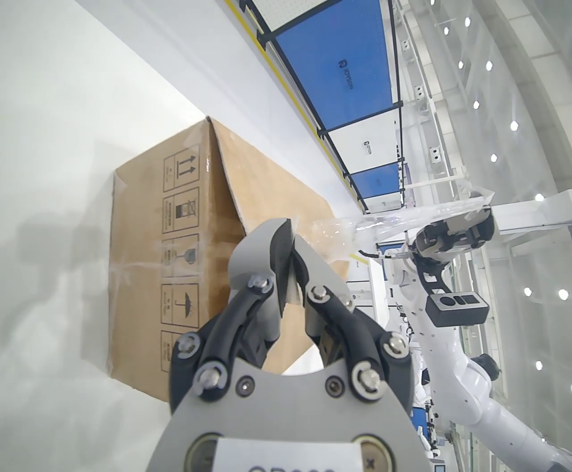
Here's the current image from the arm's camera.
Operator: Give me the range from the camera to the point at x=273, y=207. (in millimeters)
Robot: 211 mm
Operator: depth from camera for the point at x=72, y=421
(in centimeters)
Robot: 18 cm
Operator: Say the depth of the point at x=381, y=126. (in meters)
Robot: 2.92 m
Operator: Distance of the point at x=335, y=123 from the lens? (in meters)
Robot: 2.88 m
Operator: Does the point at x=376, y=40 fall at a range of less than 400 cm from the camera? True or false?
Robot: true
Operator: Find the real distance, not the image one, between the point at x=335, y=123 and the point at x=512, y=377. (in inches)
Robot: 266 in
